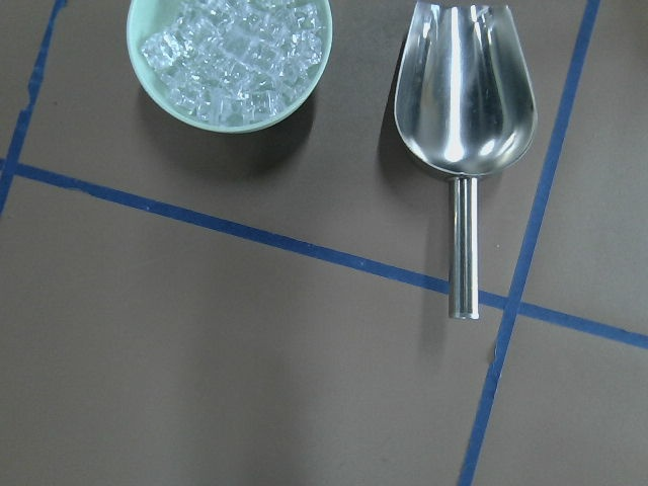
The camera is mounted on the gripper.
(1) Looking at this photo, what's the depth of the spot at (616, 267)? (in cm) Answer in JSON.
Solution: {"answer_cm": 35.7}
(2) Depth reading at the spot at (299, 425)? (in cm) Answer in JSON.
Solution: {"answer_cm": 35.4}
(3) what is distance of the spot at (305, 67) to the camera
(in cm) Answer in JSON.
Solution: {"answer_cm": 32.1}
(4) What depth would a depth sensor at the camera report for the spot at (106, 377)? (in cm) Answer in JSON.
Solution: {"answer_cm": 35.5}
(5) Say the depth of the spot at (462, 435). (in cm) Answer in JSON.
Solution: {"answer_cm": 35.3}
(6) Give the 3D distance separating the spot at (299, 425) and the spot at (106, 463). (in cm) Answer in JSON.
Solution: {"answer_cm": 14.8}
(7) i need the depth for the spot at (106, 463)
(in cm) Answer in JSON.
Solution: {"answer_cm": 35.3}
